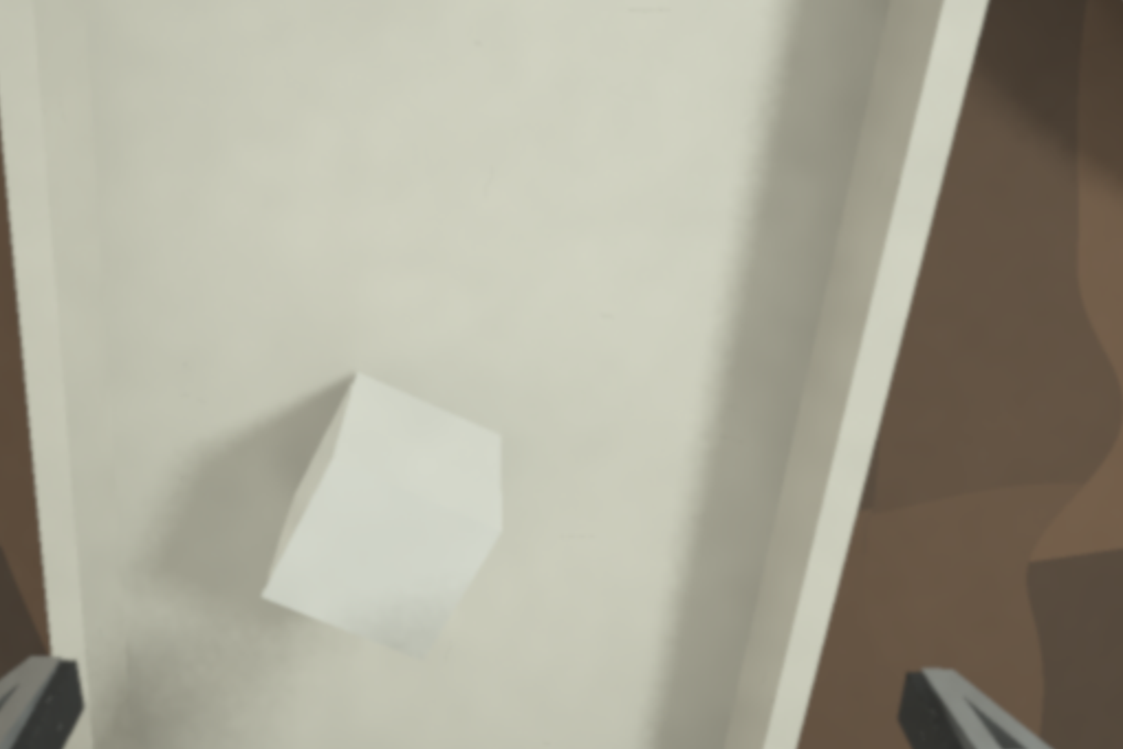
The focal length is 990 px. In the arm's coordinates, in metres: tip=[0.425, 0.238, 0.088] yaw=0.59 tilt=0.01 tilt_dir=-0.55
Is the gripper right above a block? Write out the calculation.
Block: at (390, 518)
Where the gripper would land: (492, 361)
Offset right in the picture ~ -0.016 m
Offset up in the picture ~ -0.013 m
Picture right, in the arm's axes = (cos(yaw), sin(yaw)) = (cos(0.59), sin(0.59)) = (0.831, 0.556)
Picture up, in the arm's axes = (-sin(yaw), cos(yaw)) = (-0.556, 0.831)
Move = offset right * picture right + offset up * picture up = -0.016 * (0.831, 0.556) + (-0.013) * (-0.556, 0.831) = (-0.006, -0.020) m
Target = tip + move = (0.425, 0.238) + (-0.006, -0.020) = (0.419, 0.218) m
Length of the move = sqrt((-0.006)**2 + (-0.020)**2) = 0.021 m
Lined up (within 0.02 m)? 0.021 >= 0.02, so no
